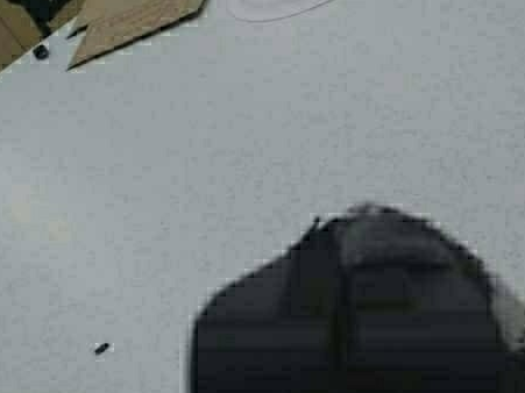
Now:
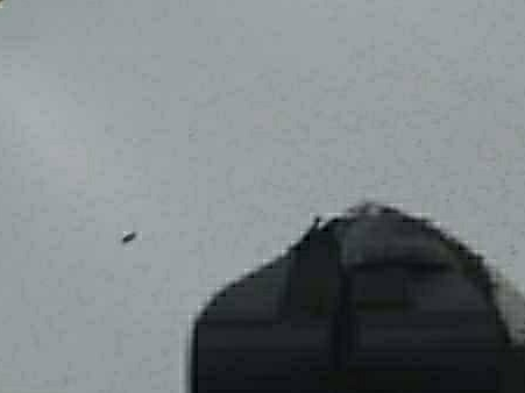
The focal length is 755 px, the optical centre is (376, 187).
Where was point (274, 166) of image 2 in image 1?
[253, 256]
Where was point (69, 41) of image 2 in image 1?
[42, 129]
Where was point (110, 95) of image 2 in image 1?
[84, 185]
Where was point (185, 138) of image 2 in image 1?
[162, 229]
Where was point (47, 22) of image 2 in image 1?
[19, 110]
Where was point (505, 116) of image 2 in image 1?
[488, 193]
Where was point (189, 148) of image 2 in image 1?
[166, 239]
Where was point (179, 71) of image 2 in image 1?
[154, 157]
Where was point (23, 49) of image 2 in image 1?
out of view
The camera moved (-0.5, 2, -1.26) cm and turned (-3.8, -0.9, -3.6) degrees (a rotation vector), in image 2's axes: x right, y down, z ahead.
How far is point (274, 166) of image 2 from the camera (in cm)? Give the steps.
In image 1: (253, 256)
Lens distortion: small
Corrected for the turn = (253, 256) rotated by (3.8, 0.9, 3.6) degrees = (263, 198)
Disparity in y = 198 - 166 = 32 px
Pixels from centre = 198 - 187 = 11 px
Depth = (focal length · move down - pixels from centre · move ahead) / disparity = (755 · 2 - 11 · (-1.26)) / 32 = (1510 - (-13.86)) / 32 = 1523.86 / 32 = 47.6 cm
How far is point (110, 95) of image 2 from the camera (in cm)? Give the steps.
In image 1: (84, 185)
Lens distortion: small
Corrected for the turn = (84, 185) rotated by (3.8, 0.9, 3.6) degrees = (99, 117)
Disparity in y = 117 - 95 = 22 px
Pixels from centre = 117 - 187 = -70 px
Depth = (focal length · move down - pixels from centre · move ahead) / disparity = (755 · 2 - (-70) · (-1.26)) / 22 = (1510 - 88.2) / 22 = 1421.8 / 22 = 64.6 cm
